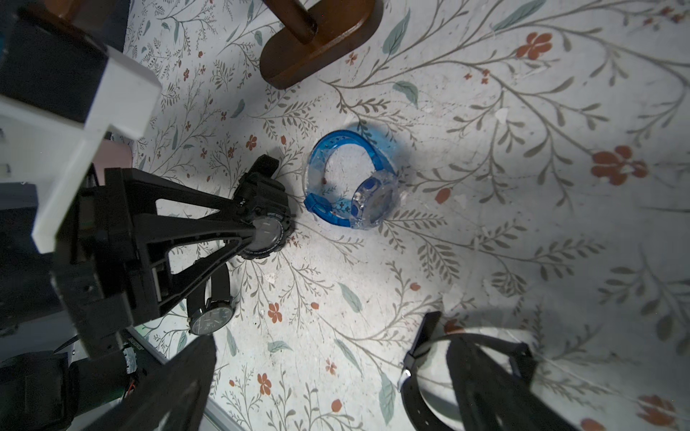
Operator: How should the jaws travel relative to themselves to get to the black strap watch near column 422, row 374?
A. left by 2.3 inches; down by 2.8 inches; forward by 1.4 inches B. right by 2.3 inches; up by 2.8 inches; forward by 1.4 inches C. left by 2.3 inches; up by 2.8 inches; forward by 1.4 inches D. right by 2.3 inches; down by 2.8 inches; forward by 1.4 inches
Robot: D. right by 2.3 inches; down by 2.8 inches; forward by 1.4 inches
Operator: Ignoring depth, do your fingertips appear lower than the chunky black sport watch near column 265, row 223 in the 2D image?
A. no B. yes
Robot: B. yes
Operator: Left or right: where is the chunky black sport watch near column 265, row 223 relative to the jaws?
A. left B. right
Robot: A. left
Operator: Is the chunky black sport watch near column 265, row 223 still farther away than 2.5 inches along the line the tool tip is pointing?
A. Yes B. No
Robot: A. Yes
